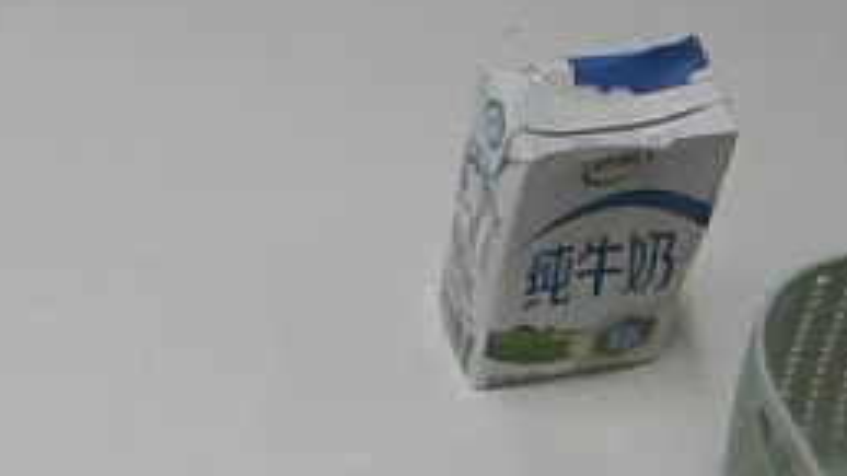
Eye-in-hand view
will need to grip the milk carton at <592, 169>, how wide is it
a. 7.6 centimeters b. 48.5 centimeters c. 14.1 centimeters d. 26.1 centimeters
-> a.
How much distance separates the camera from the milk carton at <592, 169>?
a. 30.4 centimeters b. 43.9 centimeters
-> b.
